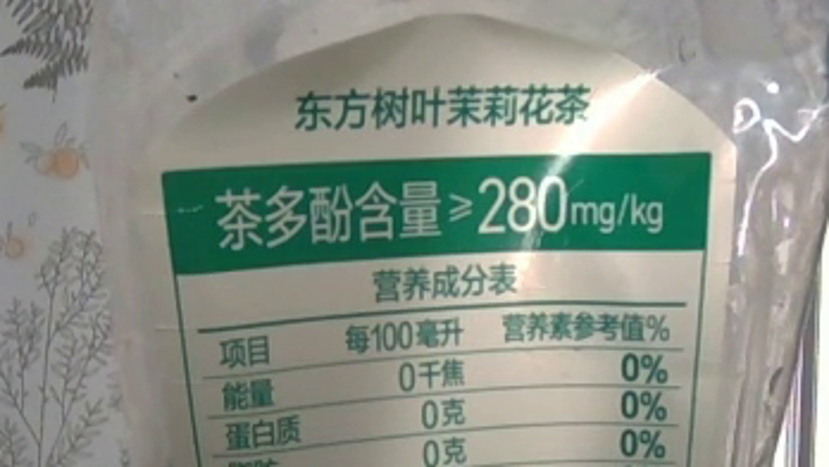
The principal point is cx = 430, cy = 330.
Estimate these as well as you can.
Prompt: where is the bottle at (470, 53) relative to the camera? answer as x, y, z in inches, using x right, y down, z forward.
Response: [0.1, -0.8, 2.6]

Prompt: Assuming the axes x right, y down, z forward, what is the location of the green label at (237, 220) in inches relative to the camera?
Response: [-0.6, -0.3, 2.7]

